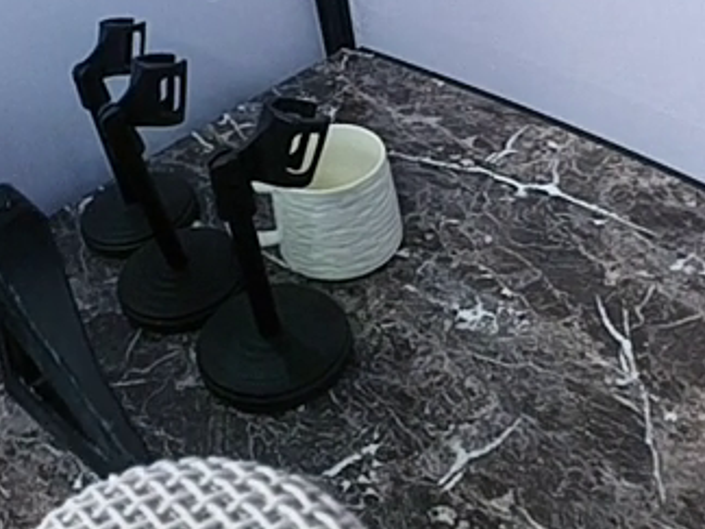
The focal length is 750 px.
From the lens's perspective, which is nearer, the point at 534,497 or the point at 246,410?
the point at 534,497

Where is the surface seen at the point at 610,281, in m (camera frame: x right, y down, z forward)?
(0.195, 0.014, 0.543)

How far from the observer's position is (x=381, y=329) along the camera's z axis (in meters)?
0.536

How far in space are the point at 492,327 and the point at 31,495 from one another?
0.340 metres

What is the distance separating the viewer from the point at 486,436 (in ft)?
1.503

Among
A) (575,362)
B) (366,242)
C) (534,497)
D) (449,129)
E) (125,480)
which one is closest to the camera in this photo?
(125,480)

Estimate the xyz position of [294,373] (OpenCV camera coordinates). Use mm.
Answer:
(-38, 73, 496)

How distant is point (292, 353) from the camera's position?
1.677 ft

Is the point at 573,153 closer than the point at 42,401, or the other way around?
the point at 42,401

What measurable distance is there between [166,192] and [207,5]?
244 mm

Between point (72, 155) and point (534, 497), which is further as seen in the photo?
point (72, 155)

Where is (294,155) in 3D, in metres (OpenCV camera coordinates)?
(-0.035, -0.066, 0.449)

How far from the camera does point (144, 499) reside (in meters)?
0.061

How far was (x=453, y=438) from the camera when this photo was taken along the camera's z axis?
461 millimetres

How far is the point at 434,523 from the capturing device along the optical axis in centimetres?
41.8

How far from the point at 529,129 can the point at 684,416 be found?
343 mm

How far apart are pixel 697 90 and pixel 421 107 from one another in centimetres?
28.3

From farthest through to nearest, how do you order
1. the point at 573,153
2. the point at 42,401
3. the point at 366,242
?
the point at 573,153
the point at 366,242
the point at 42,401

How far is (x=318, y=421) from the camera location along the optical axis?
484 mm

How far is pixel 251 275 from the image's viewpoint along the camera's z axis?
0.483 meters

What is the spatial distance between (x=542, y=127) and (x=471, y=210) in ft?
0.467

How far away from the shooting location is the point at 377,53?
0.891m

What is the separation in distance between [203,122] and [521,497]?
23.14 inches
